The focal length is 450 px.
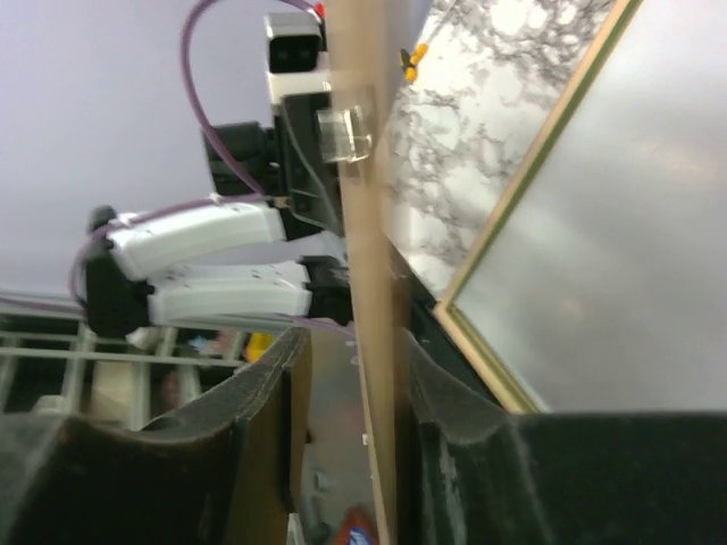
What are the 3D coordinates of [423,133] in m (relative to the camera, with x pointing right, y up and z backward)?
(0.087, 0.217, -0.683)

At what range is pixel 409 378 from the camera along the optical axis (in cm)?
9.5

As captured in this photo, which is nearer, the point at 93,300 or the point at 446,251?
the point at 93,300

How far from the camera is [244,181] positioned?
46.0cm

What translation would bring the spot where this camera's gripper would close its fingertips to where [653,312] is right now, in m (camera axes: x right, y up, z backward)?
(0.243, -0.012, -0.216)

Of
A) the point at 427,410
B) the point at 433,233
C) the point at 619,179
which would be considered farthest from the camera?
the point at 433,233

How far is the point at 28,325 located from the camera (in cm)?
257.2

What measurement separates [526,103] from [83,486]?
0.565 m

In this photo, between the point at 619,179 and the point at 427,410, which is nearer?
the point at 427,410

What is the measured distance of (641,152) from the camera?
1.286 feet

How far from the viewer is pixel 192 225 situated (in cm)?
48.2

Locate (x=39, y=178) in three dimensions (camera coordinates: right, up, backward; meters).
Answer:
(-0.517, 0.152, -0.695)

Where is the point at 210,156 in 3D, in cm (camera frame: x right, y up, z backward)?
(-15.3, 11.7, -43.6)

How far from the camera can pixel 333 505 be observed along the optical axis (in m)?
0.752

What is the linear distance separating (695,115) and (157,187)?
2.453ft

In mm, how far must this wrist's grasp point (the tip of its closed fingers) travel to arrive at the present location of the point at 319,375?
740

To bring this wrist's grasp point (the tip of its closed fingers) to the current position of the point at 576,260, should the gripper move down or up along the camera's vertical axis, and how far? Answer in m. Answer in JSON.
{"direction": "up", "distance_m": 0.034}

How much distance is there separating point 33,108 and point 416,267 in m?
0.604

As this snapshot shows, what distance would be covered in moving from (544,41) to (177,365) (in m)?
2.977

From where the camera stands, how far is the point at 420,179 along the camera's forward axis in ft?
2.205

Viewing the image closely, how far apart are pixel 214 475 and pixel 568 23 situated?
570 millimetres

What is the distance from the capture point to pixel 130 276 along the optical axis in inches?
19.29

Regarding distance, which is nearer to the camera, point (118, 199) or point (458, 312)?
point (458, 312)

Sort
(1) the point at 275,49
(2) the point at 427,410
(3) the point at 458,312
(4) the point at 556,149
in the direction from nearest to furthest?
(2) the point at 427,410, (1) the point at 275,49, (4) the point at 556,149, (3) the point at 458,312

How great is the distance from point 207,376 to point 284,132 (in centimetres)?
293.0

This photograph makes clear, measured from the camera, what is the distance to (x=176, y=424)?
6.8 centimetres

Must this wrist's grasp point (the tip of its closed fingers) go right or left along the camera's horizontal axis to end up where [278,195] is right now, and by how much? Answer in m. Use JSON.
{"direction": "left", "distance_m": 0.090}
